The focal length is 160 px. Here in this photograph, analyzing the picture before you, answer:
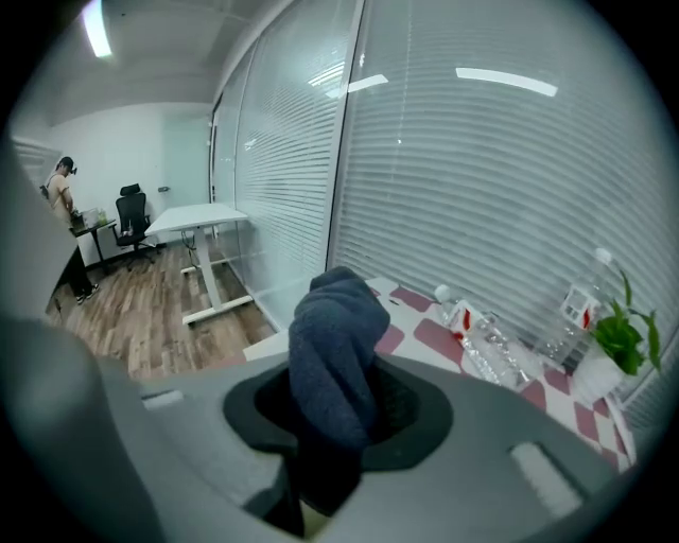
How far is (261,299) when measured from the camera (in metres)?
1.155

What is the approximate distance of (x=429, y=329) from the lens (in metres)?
0.240

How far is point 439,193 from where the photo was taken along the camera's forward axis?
0.944 feet

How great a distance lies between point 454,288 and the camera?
31.1cm

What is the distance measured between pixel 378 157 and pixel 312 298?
41.3cm

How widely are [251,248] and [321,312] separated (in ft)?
3.706

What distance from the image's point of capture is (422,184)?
30.5 cm

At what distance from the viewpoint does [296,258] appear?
0.670 m

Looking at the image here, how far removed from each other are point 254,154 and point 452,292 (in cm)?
113.4

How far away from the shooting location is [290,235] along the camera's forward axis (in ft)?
2.186

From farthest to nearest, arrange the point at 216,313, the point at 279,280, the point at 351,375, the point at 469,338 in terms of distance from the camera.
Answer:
the point at 216,313 → the point at 279,280 → the point at 469,338 → the point at 351,375

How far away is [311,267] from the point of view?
0.616 metres

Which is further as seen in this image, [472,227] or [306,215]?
[306,215]

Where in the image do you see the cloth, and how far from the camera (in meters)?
[333, 340], 0.073 meters

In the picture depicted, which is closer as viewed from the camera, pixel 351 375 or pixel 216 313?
pixel 351 375

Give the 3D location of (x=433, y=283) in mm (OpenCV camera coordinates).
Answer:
(217, 30, 342)

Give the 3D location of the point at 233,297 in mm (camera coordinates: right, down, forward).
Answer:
(-951, 237, 1267)

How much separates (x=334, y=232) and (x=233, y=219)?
0.725m
